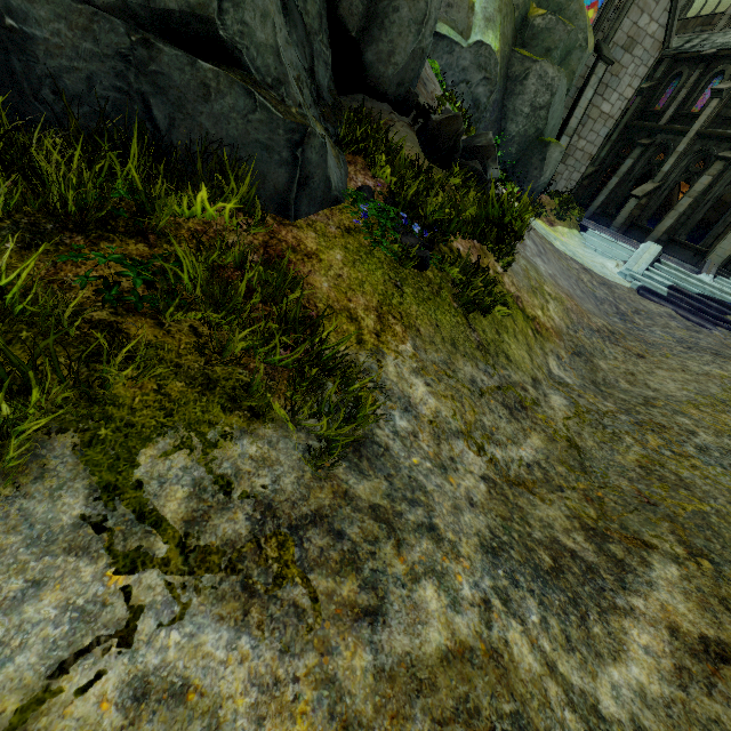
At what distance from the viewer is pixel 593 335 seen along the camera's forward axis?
21.7ft

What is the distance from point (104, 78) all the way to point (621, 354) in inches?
303

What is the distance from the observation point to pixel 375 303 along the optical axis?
3254 millimetres

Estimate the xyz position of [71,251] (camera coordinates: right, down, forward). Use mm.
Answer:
(-1536, -594, 1909)

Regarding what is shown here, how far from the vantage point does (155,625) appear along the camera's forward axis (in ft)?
3.59

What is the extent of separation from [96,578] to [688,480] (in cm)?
450

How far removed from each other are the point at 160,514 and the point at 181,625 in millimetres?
369

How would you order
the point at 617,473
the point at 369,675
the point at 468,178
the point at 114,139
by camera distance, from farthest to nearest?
the point at 468,178 > the point at 617,473 > the point at 114,139 > the point at 369,675

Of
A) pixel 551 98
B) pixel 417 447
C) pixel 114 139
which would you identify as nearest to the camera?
pixel 417 447

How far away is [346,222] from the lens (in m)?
3.86

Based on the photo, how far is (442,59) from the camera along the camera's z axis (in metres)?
11.1

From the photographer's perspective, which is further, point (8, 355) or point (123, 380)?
point (123, 380)

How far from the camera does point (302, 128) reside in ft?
9.70

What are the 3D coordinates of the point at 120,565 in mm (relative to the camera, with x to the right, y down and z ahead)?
(-780, 638, 1163)

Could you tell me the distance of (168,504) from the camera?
135 centimetres

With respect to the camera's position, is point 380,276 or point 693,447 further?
point 693,447

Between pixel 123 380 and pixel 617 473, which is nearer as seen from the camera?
pixel 123 380

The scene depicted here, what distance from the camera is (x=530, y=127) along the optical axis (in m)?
13.4

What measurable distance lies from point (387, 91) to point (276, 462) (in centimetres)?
624

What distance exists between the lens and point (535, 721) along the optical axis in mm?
1365

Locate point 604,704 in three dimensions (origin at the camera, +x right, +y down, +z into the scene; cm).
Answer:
(104, 148, 159)

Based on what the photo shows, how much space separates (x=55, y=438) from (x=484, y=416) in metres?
2.88

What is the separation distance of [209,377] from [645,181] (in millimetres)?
35263
